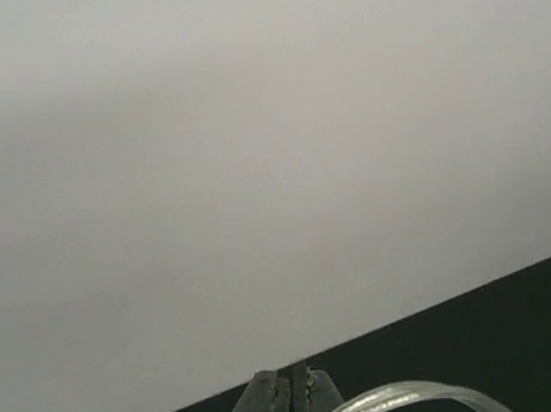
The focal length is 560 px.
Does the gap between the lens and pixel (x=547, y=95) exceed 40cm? yes
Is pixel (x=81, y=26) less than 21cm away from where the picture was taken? no
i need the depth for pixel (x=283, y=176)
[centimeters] About 47.5cm from the camera.
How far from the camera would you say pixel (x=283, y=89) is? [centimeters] Estimated at 42.8cm.
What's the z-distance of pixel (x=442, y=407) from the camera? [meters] 0.580m or so.
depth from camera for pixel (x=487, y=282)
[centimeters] Roughly 71.6cm.
